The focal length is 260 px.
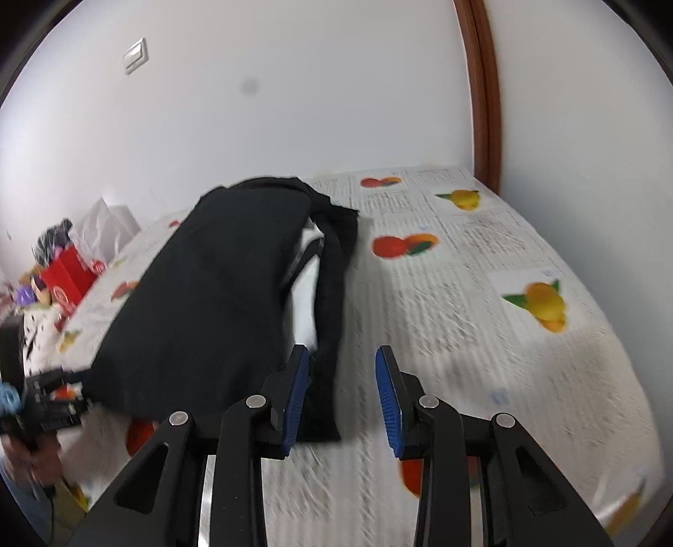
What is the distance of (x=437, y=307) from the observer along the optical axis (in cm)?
23.2

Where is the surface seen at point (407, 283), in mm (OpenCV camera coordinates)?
(66, -8, 260)

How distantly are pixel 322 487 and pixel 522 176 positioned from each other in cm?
53.5

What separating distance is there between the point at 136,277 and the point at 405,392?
0.568 m

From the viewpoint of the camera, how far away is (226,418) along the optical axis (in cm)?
6.7

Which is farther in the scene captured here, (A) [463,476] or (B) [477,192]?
(B) [477,192]

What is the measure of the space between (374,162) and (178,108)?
1.577 ft

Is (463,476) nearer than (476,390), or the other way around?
(463,476)

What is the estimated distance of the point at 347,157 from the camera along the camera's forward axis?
0.518 metres

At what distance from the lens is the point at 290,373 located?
91 millimetres

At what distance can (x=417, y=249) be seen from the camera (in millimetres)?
300

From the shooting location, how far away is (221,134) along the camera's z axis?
18.19 inches

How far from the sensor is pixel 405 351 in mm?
204

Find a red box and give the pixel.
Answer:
[70, 273]

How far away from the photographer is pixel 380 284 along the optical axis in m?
0.264

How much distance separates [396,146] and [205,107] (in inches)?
17.06

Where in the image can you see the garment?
(219, 303)

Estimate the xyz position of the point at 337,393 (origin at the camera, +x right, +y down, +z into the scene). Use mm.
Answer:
(-4, 75, 183)

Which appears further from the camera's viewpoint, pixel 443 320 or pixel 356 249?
pixel 356 249
